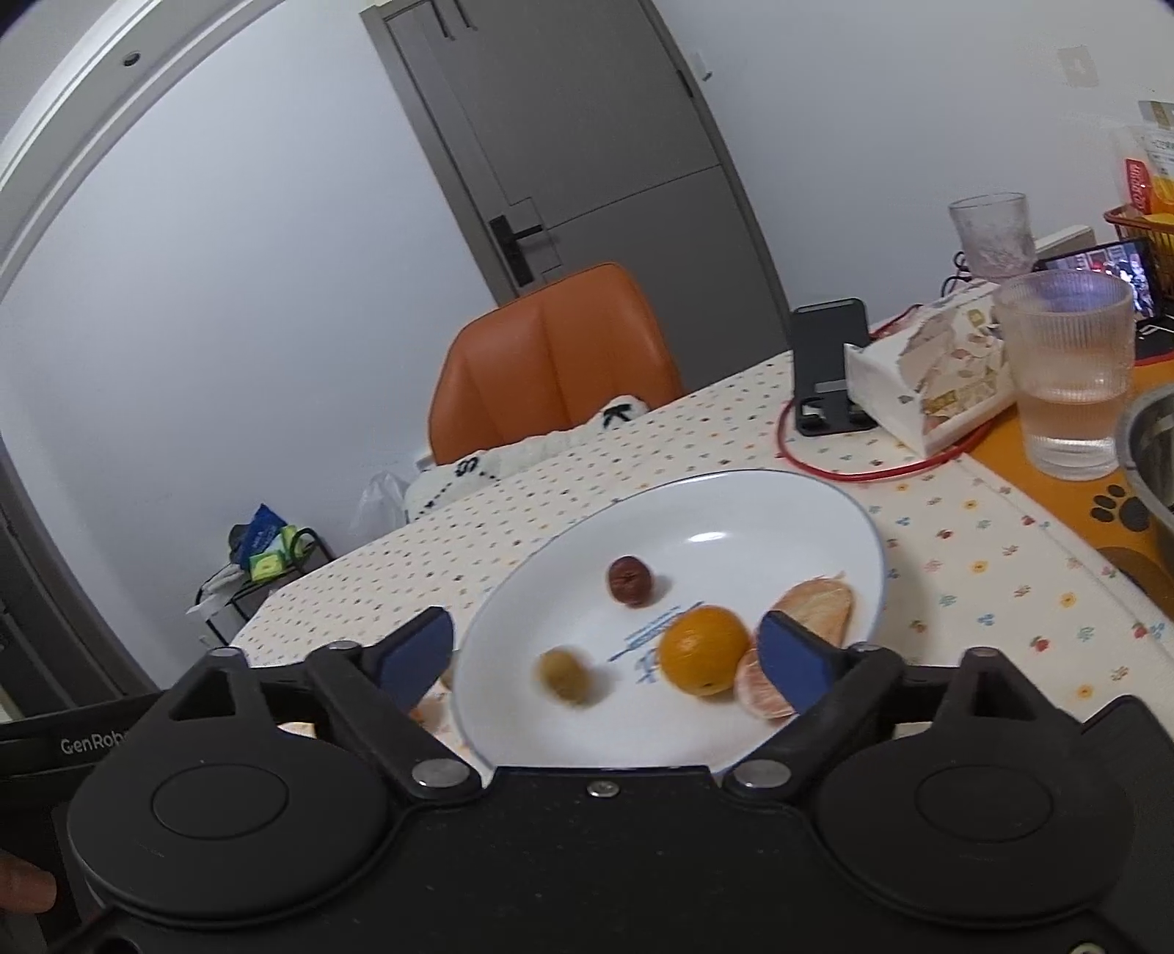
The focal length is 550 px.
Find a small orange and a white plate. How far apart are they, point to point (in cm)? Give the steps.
Small orange: pixel (706, 641), depth ≈ 20.3 cm
White plate: pixel (731, 538), depth ≈ 29.5 cm
Gap across the image ≈ 4.3 cm
Depth gap = 29.5 − 20.3 = 9.2 cm
Distance = √(gap across the image² + depth gap²) = √(4.3² + 9.2²) = 10.2 cm
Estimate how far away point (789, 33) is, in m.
0.832
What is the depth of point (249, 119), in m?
1.287
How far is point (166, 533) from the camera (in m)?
1.818
